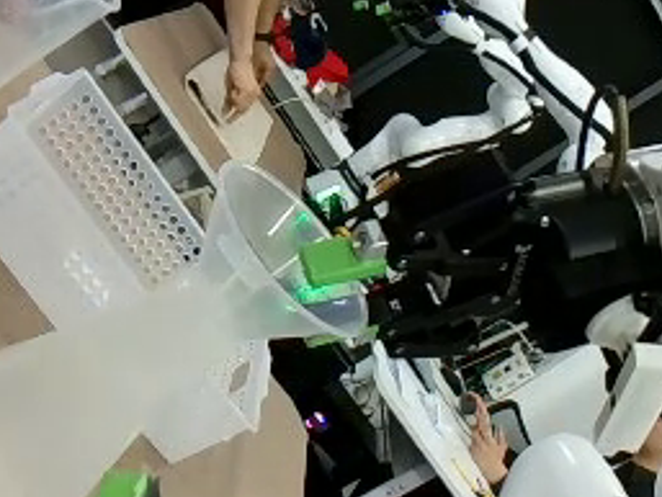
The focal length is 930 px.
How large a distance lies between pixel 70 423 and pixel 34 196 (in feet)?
0.72

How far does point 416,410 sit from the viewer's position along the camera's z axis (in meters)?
2.11

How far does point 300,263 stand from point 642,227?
174mm

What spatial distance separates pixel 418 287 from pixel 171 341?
12.6 centimetres

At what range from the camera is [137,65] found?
5.943ft

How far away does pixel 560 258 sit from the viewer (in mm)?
445

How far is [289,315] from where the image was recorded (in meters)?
0.43

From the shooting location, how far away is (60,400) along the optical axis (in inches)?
17.18

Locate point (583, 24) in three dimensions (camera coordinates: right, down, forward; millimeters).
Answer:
(1196, -1074, 4254)

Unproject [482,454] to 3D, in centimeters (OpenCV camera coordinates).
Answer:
(41.1, 56.8, 249.5)

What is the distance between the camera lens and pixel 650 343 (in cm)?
42.8

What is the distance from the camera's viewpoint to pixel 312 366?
2082 millimetres

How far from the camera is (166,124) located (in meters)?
1.93

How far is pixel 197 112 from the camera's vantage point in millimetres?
2032

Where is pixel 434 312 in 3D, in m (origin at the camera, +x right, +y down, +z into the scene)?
(0.052, 0.033, 0.474)

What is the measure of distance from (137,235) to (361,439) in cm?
229.5
